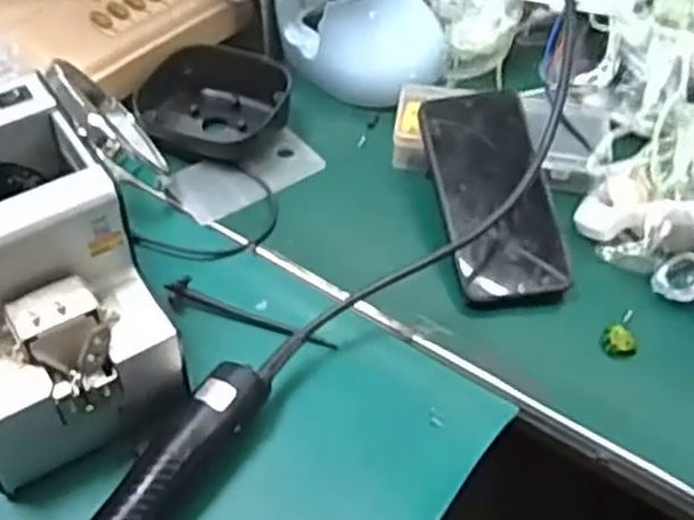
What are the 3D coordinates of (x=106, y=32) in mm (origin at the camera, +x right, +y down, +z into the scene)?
(-199, -186, 659)

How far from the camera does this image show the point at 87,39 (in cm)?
64.8

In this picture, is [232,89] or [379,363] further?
[232,89]

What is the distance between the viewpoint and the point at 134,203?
0.595 m

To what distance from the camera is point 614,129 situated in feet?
2.137

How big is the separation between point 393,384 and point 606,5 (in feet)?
1.288

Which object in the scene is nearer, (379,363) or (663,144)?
(379,363)

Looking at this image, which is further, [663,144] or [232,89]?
[232,89]

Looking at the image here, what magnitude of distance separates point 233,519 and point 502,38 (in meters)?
0.482

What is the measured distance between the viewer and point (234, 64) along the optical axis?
0.700m

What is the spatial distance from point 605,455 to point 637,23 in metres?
0.370

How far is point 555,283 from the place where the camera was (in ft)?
1.854

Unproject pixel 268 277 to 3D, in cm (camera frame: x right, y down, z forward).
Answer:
(-5.7, 1.4, 57.3)

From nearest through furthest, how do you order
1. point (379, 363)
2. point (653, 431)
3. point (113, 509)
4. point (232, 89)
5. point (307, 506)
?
point (113, 509)
point (307, 506)
point (379, 363)
point (653, 431)
point (232, 89)

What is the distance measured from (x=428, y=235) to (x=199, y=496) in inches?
10.67

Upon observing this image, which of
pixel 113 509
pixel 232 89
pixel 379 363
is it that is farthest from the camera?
pixel 232 89

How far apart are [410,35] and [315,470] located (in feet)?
1.267

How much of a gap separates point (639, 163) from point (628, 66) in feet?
0.355

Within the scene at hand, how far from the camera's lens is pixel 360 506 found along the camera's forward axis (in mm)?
470

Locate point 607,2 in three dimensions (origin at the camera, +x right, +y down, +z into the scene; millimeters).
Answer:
(213, -211, 710)

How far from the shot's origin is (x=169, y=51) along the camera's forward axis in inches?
26.36

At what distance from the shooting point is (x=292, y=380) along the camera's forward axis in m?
0.519

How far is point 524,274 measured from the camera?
1.856 ft
